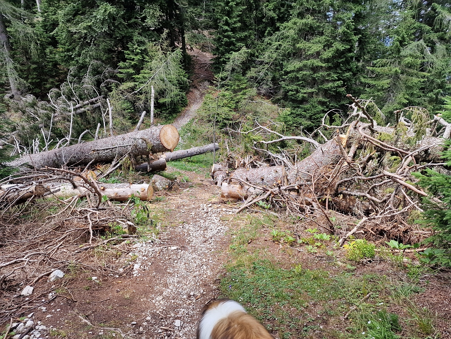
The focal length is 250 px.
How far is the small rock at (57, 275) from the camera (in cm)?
364.6
